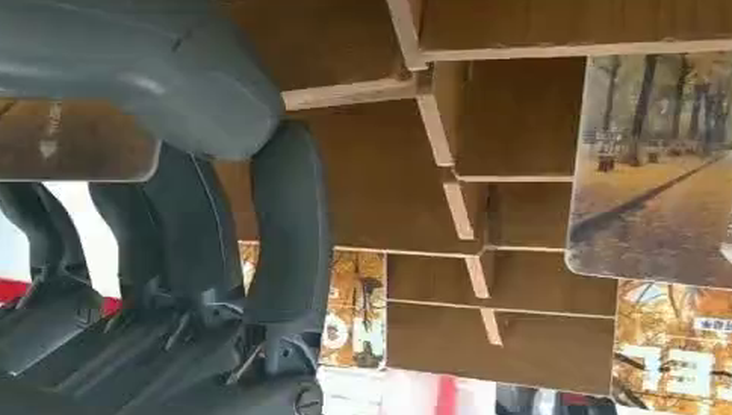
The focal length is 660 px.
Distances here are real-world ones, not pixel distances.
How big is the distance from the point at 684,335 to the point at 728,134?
59 mm

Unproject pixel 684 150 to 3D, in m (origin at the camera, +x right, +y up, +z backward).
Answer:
(0.056, 0.010, -0.127)

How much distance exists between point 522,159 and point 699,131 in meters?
0.030

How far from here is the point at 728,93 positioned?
0.409 feet

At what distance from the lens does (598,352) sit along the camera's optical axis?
0.632ft

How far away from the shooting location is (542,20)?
0.114 m

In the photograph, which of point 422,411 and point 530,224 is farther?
point 422,411

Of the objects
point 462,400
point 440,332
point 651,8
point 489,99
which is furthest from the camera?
point 462,400

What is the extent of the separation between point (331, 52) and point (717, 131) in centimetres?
7.1

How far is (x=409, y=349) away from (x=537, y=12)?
0.121 meters

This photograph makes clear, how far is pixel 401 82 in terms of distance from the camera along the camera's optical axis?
129 mm

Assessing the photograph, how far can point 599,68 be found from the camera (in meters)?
0.130

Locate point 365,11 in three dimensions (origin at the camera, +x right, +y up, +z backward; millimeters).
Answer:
(-1, 38, -134)

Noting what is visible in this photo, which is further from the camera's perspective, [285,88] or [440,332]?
[440,332]

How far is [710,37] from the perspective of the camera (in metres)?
0.106

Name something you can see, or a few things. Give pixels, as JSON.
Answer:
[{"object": "card", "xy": [56, 141]}]

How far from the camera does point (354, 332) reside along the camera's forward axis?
0.194 meters

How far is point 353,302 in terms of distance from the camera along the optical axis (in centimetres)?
19.3
